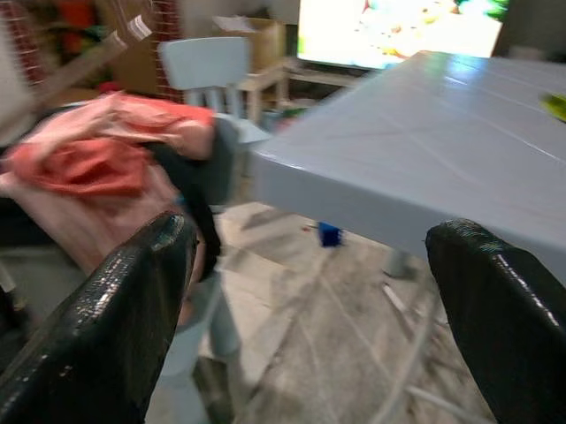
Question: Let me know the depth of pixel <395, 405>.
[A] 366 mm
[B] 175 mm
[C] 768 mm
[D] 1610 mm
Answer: [C] 768 mm

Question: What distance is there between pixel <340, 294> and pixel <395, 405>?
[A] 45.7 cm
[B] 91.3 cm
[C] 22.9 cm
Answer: [A] 45.7 cm

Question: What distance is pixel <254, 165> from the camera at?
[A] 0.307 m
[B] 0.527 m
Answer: [A] 0.307 m

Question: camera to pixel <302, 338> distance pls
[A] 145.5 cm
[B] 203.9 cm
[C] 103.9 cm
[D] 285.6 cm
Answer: [C] 103.9 cm

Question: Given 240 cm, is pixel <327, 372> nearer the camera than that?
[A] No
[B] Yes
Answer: [B] Yes

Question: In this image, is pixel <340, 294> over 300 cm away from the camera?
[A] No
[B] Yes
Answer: [A] No

